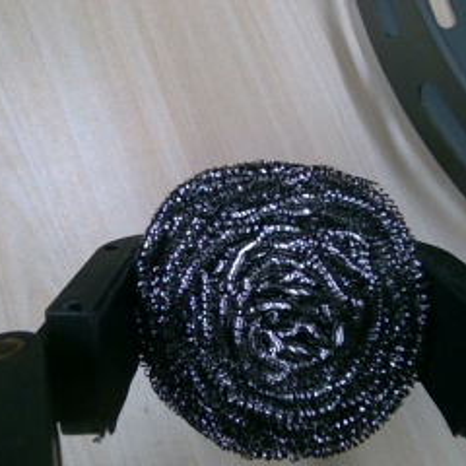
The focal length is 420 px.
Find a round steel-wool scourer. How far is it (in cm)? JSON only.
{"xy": [282, 309], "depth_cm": 6.2}
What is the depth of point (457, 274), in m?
0.075
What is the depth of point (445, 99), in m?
0.140
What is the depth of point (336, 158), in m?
0.168
